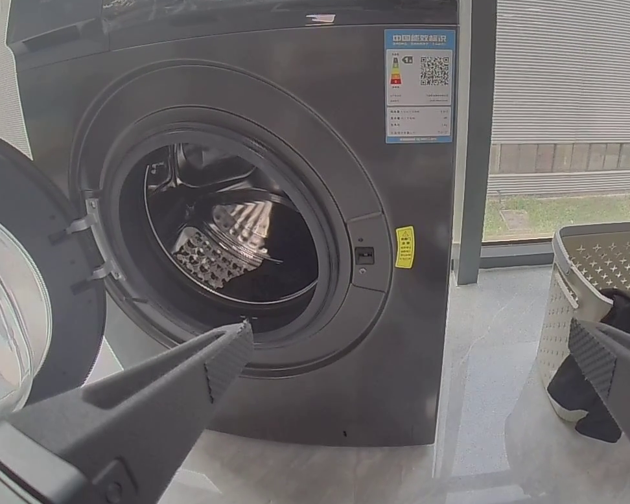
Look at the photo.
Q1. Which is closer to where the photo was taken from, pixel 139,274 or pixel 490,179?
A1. pixel 139,274

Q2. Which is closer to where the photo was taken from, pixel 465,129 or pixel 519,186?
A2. pixel 465,129

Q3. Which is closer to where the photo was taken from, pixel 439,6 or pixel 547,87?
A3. pixel 439,6

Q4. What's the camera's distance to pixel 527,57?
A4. roughly 69.6 centimeters

